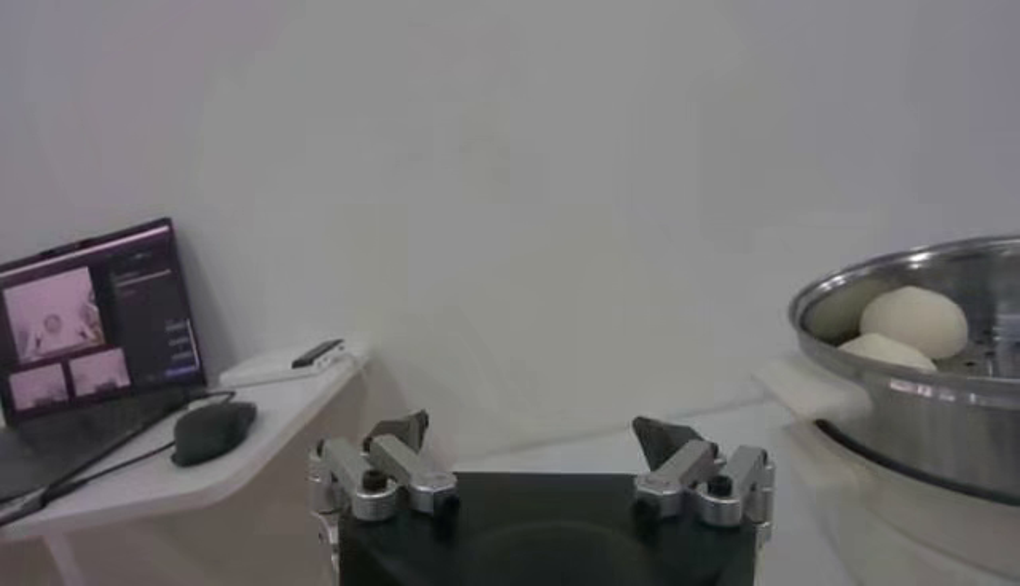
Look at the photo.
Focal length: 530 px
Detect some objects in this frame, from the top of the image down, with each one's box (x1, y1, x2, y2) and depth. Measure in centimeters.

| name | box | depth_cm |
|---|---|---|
| black laptop | [0, 220, 206, 503] | 78.6 |
| metal steamer pot | [789, 236, 1020, 506] | 29.0 |
| white steamed bun | [859, 287, 969, 360] | 42.6 |
| white steamed bun | [840, 333, 937, 373] | 40.3 |
| black computer mouse | [172, 403, 257, 467] | 50.4 |

